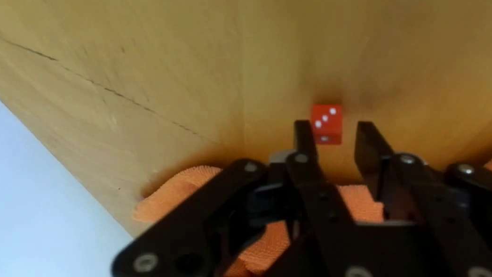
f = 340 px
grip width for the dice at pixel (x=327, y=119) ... 1.5 centimetres
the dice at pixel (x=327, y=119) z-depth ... 16.8 centimetres
